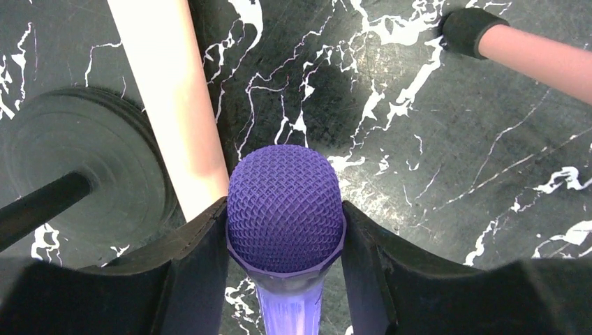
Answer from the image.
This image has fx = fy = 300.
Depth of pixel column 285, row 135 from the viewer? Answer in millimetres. 183 millimetres
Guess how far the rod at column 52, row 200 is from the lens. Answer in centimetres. 16 centimetres
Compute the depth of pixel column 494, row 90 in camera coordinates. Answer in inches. 6 inches
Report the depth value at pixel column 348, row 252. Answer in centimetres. 8 centimetres
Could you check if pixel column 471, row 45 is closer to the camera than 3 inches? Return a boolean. false
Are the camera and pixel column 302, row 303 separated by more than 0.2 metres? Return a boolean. false
